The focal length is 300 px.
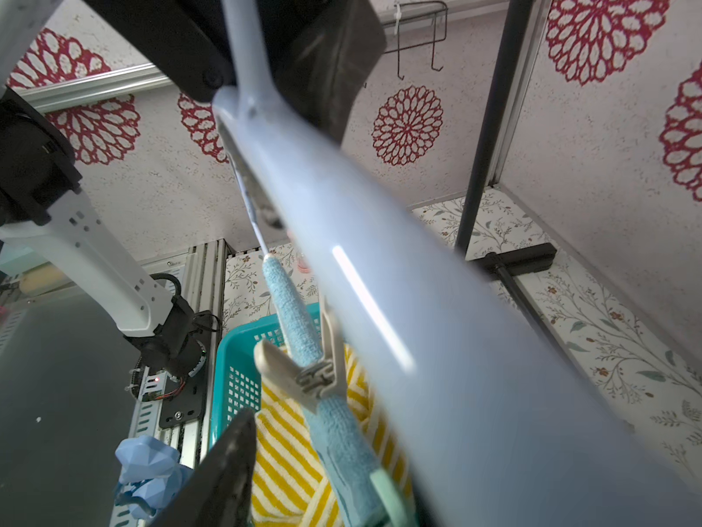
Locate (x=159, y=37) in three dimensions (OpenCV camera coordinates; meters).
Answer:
(-0.059, -0.065, 0.086)

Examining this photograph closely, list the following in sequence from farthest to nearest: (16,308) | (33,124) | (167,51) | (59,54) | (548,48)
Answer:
(16,308)
(548,48)
(59,54)
(33,124)
(167,51)

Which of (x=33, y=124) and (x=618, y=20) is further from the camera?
(x=618, y=20)

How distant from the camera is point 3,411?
497 mm

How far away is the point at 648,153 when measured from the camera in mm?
481

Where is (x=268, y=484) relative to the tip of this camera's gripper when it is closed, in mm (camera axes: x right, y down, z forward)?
(-94, 197, 254)

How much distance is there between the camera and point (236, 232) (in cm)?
74.1

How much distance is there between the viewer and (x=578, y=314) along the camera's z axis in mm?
534

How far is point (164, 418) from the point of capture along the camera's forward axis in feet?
1.510

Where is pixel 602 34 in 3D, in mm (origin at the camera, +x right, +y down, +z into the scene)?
(404, -346, 495)

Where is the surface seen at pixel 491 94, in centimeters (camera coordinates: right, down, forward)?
(16.6, -18.8, 35.8)

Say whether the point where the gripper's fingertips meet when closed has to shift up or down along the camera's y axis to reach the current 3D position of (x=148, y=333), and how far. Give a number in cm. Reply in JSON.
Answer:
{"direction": "down", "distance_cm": 4.4}

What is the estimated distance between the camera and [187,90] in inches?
3.83

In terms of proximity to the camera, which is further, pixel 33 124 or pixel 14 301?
pixel 14 301

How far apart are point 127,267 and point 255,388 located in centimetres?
25.0

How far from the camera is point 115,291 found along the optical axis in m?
0.352

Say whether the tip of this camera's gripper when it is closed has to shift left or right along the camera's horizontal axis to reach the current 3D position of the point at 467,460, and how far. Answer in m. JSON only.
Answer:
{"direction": "right", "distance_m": 0.018}

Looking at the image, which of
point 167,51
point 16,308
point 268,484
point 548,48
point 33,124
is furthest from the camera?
point 16,308

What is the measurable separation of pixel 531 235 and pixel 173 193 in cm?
79.3

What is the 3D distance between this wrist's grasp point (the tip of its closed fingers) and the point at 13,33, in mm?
304

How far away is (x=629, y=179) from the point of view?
51.5 centimetres

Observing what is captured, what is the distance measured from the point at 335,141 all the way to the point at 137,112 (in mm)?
641

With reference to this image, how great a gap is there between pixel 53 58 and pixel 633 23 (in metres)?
0.897

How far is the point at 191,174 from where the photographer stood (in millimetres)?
614

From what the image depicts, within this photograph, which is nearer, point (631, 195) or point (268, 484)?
point (268, 484)

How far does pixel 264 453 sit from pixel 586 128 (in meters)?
0.727

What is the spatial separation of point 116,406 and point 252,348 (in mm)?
273
